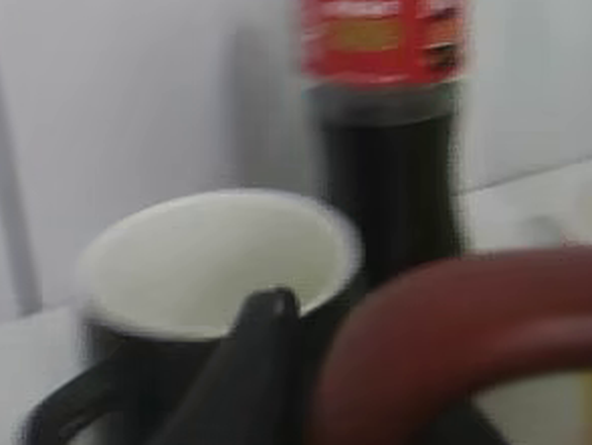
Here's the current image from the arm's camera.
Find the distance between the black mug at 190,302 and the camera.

32.2 cm.

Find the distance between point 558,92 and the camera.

51.7 cm.

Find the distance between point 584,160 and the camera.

54.3 cm.

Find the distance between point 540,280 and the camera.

8.8 cm.

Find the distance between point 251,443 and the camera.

8.6 cm.

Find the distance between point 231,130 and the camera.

44.3 cm.

